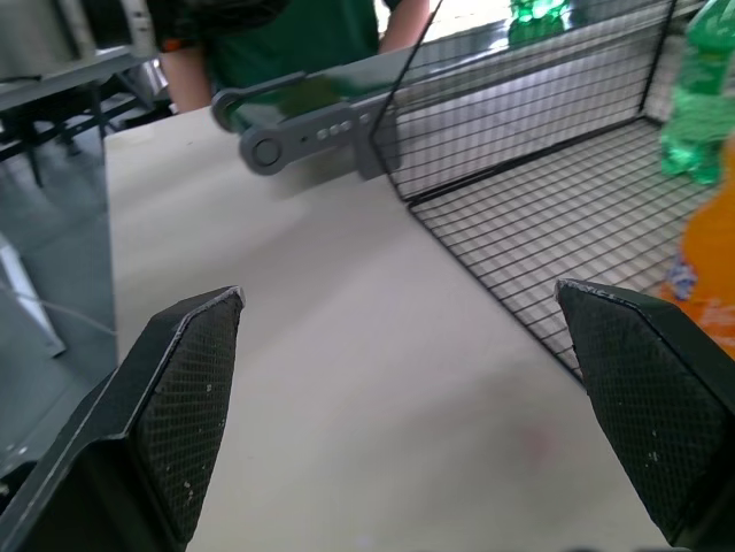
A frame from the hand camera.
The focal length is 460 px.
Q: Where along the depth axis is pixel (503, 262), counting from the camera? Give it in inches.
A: 12.1 in.
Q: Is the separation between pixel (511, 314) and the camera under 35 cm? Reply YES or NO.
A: YES.
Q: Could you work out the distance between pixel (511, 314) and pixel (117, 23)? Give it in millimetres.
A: 271 mm.
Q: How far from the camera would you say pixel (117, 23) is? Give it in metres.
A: 0.232 m.
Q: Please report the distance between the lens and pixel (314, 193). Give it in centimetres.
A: 40.4 cm.
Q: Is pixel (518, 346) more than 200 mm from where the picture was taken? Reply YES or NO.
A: YES.
